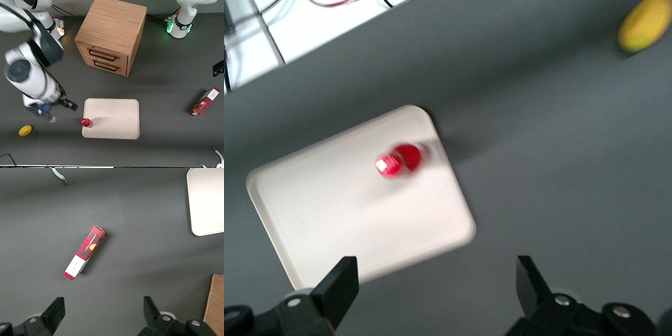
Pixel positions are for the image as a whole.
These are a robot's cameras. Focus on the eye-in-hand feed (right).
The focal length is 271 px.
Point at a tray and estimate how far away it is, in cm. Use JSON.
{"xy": [349, 210], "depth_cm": 50.0}
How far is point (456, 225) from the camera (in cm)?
49.4
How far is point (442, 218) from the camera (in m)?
0.49
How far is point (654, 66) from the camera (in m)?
0.45
